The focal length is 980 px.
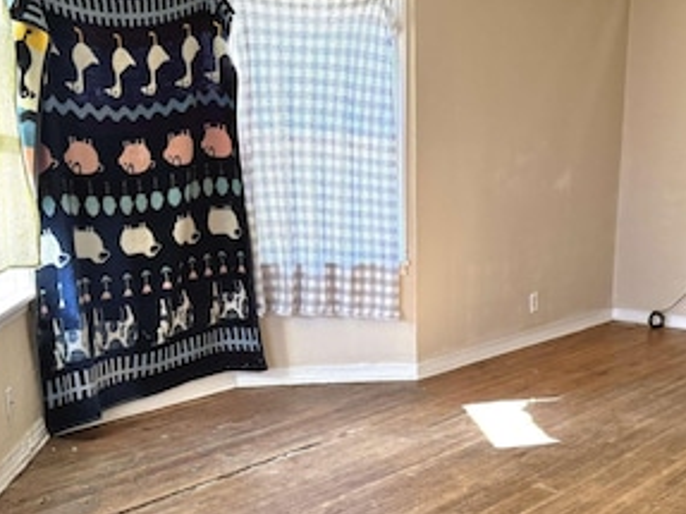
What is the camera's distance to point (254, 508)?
12.0ft

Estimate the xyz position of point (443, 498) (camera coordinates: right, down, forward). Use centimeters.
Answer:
(38, 93, 369)

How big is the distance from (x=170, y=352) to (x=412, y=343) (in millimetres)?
1299

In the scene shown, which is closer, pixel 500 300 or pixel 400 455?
pixel 400 455

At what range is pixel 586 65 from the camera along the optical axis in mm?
6389

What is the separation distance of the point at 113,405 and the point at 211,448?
0.65 m

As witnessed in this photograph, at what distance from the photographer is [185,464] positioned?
4134 millimetres

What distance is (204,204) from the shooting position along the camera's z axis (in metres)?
4.97

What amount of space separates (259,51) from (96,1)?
2.68 feet

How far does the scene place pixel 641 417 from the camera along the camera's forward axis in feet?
15.2

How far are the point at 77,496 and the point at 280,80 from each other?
89.8 inches

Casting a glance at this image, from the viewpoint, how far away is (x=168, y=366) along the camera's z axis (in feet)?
16.1

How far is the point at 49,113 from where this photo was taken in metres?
4.39

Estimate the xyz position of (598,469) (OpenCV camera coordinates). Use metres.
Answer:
(1.07, 0.88, 3.94)

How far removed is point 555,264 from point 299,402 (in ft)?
7.26

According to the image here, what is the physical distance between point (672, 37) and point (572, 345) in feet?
7.19

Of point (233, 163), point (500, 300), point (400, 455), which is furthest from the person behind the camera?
point (500, 300)

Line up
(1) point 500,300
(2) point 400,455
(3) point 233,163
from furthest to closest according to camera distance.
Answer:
(1) point 500,300 → (3) point 233,163 → (2) point 400,455

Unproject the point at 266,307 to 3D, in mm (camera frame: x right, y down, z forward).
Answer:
(-389, 269, 5194)

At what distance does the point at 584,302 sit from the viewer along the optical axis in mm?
6672

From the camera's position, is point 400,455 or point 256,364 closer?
point 400,455

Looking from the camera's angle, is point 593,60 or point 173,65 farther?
point 593,60

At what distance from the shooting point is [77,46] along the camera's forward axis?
4.46 metres
